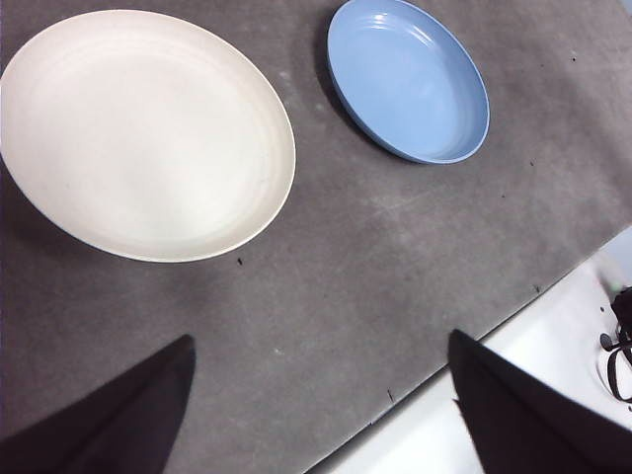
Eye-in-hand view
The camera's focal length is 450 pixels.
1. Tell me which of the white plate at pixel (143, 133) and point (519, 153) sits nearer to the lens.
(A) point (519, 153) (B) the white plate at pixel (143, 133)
(B) the white plate at pixel (143, 133)
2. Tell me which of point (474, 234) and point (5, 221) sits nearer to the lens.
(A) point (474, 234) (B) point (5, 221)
(B) point (5, 221)
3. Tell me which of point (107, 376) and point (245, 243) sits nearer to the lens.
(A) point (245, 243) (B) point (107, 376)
(B) point (107, 376)
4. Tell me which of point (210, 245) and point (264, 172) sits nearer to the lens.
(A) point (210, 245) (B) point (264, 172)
(A) point (210, 245)
